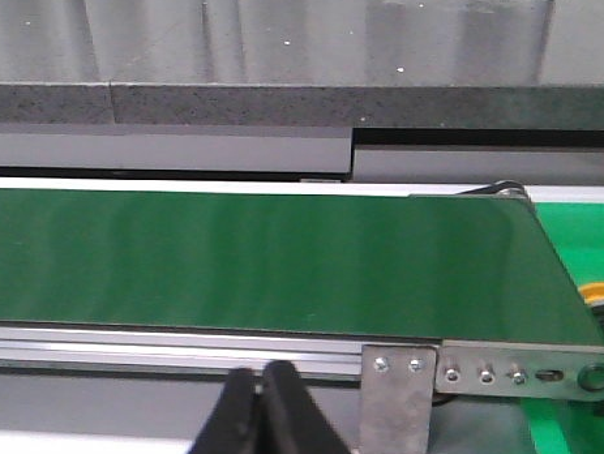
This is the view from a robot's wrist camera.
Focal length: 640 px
> Along the viewing direction, how far away is the green conveyor belt @ (195, 261), in meters? A rough figure will do.
0.35 m
> is the metal bracket @ (398, 397) further away than 0.6 m from cam
No
> Could you figure out which of the point at (25, 206) and the point at (65, 364) is farther away?
The point at (25, 206)
> From this vantage point, how far off is the point at (121, 80), in meters? A rough figure will do.
0.57 m
> Which sits in front relative to the camera, the point at (42, 232) or the point at (264, 342)?
The point at (264, 342)
> Which one is more in the foreground, the point at (449, 71) or the point at (372, 437)?
The point at (372, 437)
> How far is it from the green conveyor belt @ (195, 261) over to the metal bracket @ (398, 397), in meters? A rough figure will do.
0.13 m
> Kindly provide the distance between the point at (372, 437) and the point at (449, 71). Give it in meters. A rough figure will do.
0.37 m
